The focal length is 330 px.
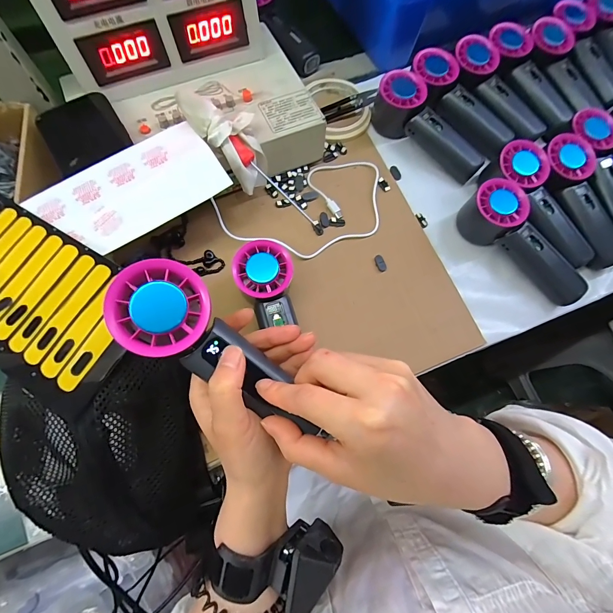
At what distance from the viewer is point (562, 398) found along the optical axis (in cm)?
105.0

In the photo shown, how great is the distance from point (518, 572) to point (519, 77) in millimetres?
541

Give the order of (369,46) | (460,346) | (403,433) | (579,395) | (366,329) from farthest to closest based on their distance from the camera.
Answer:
(579,395)
(369,46)
(366,329)
(460,346)
(403,433)

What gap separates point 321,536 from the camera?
9.33 inches

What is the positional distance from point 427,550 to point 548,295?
0.961 ft

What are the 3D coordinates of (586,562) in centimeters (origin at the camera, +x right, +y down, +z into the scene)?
(16.9, 15.5, 20.3)

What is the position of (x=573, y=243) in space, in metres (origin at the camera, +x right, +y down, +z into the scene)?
(0.293, -0.069, 0.367)

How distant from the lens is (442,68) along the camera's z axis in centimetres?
41.2

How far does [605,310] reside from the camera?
0.657 metres

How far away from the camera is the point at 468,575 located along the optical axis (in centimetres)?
22.7

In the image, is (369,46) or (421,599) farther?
(369,46)

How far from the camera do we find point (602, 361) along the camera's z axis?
715mm

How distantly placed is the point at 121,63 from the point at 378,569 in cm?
51.7

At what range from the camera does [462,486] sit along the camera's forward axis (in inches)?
7.20

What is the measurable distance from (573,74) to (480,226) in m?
0.261

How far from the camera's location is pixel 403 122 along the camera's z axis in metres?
0.414

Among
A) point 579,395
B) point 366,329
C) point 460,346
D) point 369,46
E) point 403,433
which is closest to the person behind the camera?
point 403,433

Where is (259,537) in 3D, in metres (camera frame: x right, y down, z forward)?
(-0.033, 0.159, 0.231)

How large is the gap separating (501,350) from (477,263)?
682 millimetres

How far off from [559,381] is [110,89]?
1309 millimetres

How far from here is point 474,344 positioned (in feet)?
1.200

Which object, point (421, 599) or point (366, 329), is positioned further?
point (366, 329)

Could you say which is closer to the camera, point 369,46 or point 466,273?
point 466,273
